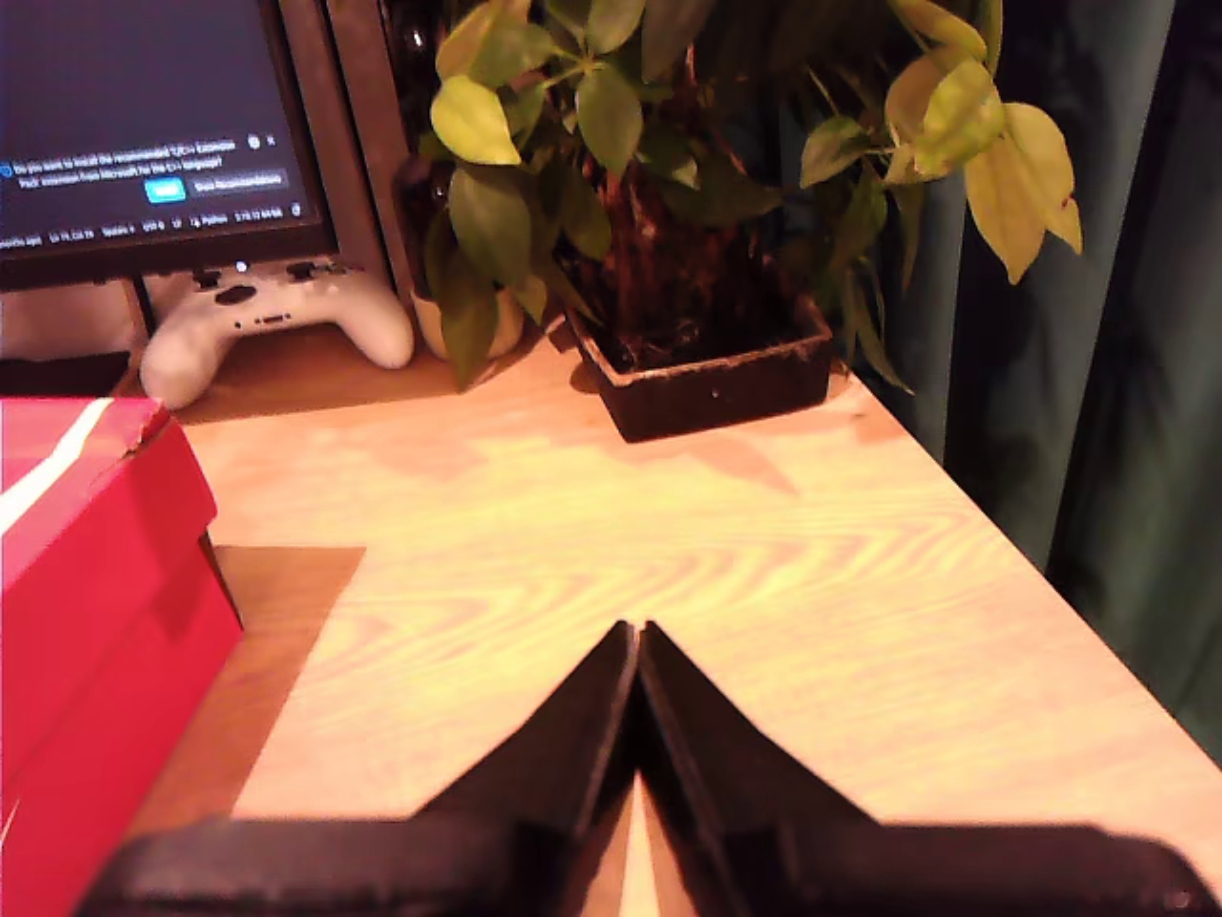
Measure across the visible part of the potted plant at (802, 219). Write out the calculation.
Physical size ≈ 30.4 cm
Opposite edges: (432, 219), (1077, 219)
Size in pixels = 1077 − 432 = 645 px
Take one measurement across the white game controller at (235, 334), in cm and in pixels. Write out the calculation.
Physical size ≈ 14.8 cm
Opposite edges: (145, 351), (399, 304)
Size in pixels = √((399 − 145)² + (351 − 304)²) = 258 px
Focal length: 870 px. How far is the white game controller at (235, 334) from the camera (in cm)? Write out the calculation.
Distance from the camera = focal length × physical size / size in pixels = 870 × 14.8 / 258 = 49.9 cm
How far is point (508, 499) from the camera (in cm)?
42.4
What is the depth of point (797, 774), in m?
0.087
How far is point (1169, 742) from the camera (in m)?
0.287
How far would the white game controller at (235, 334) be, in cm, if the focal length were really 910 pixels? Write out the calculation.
Distance from the camera = focal length × physical size / size in pixels = 910 × 14.8 / 258 = 52.2 cm
